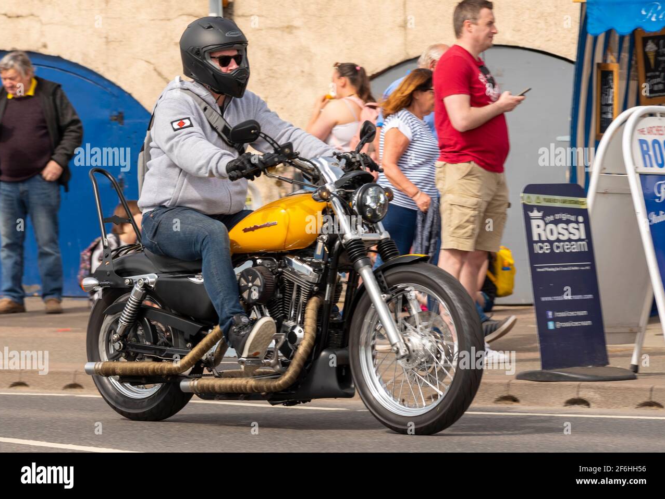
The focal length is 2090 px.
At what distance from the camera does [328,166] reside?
1011cm

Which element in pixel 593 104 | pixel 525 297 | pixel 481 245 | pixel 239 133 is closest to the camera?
pixel 239 133

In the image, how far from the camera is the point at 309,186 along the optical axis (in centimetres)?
1038

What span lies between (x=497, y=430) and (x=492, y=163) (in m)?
3.45

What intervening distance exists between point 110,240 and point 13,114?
62.9 inches

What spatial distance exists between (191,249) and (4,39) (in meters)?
12.7

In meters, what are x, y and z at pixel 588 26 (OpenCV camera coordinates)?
(1.83, -1.59, 14.93)

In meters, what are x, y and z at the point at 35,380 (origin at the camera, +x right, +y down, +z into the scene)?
(-2.04, 0.90, 14.37)

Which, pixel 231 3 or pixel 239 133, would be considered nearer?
pixel 239 133

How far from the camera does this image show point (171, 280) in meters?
10.9

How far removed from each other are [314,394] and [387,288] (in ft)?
2.15

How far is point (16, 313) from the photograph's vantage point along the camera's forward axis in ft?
65.8

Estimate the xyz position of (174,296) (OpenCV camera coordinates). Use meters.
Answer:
(-0.82, 0.24, 10.87)

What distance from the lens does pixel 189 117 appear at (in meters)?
10.5

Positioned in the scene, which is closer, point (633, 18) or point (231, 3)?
point (633, 18)

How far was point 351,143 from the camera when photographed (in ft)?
54.6

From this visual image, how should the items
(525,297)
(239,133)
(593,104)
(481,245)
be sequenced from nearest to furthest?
(239,133)
(481,245)
(593,104)
(525,297)

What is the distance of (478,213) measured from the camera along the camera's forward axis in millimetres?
13476

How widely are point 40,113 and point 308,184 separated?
10.2 meters

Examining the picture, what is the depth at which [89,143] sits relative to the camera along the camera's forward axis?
22.4 meters

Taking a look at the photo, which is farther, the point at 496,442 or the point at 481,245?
the point at 481,245

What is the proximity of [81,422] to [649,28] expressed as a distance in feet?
18.8

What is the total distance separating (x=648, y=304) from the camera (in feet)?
44.2
